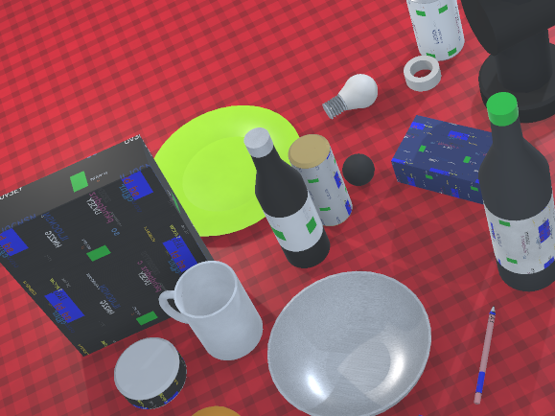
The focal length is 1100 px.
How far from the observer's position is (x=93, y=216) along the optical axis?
4.049 ft

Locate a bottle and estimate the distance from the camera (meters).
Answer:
[287,203], 1.294 meters

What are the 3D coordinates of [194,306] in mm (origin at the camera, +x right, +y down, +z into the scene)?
(-103, 121, 1353)

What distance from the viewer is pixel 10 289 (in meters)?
1.519

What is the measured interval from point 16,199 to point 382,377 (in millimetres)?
465

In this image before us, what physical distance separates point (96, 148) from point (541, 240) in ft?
2.335

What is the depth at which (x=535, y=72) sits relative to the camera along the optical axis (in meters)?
1.397

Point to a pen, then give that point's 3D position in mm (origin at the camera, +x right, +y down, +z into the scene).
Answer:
(484, 357), at (238, 171, 1253)

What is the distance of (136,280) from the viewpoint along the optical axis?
1.340m

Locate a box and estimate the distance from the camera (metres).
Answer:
(96, 243), 1.269 metres

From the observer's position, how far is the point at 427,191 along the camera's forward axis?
142.0cm

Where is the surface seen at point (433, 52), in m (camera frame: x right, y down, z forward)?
(0.218, -0.218, 1.528)

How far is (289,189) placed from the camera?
128.8 cm

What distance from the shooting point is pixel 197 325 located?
1291mm

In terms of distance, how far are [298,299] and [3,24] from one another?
33.29 inches

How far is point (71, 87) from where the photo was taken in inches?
67.91

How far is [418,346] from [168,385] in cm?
30.4

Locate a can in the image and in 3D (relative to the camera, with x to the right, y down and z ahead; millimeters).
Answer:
(434, 13), at (211, -261, 1467)
